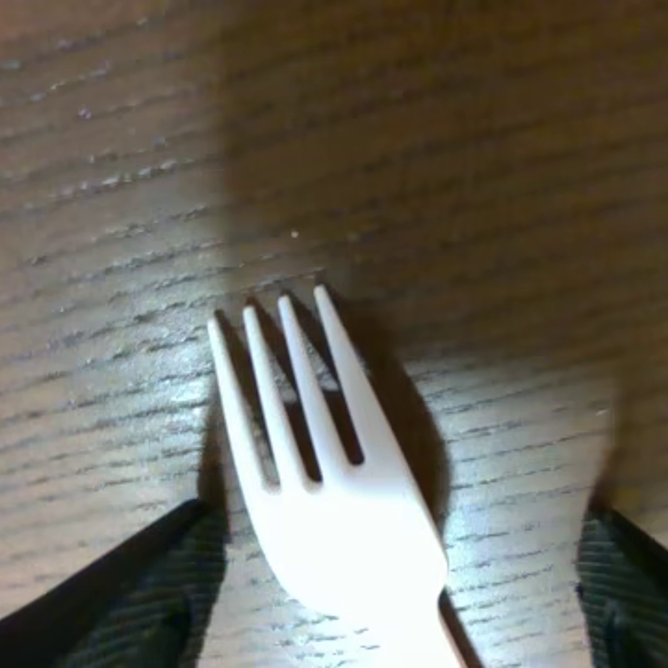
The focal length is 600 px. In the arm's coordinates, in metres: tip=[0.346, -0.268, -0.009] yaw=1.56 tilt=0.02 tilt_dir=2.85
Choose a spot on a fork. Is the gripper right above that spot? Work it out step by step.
Fork: pixel (347, 535)
Going straight down, the gripper lands at: (395, 552)
Gap right in the image ~ -0.007 m
Gap up in the image ~ 0.010 m
Image right, in the arm's axes = (cos(yaw), sin(yaw)) = (cos(1.56), sin(1.56)) = (0.011, 1.000)
Image up, in the arm's axes = (-sin(yaw), cos(yaw)) = (-1.000, 0.011)
Move = gap right * image right + gap up * image up = -0.007 * (0.011, 1.000) + 0.010 * (-1.000, 0.011) = (-0.010, -0.007) m
Goal = tip + move = (0.346, -0.268) + (-0.010, -0.007) = (0.336, -0.275) m
Length of the move = sqrt((-0.010)**2 + (-0.007)**2) = 0.012 m
Lined up (within 0.02 m)? 0.012 < 0.02, so yes
